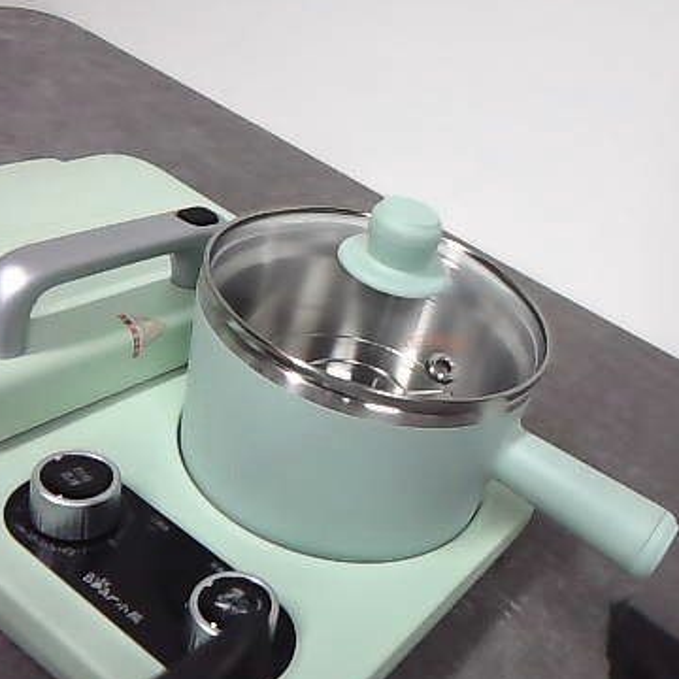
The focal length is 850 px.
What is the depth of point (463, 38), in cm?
78.7
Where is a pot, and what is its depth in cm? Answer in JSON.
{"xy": [370, 357], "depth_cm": 42.2}
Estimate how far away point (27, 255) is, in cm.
36.4
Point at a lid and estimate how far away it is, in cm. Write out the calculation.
Location: (374, 312)
Endpoints: (207, 272), (546, 339)
Apparent size = √((546 - 207)² + (339 - 272)²) = 346 px
Physical size ≈ 15.5 cm
Depth = focal length × physical size / apparent size = 850 × 15.5 / 346 = 38.1 cm
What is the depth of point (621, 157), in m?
0.751
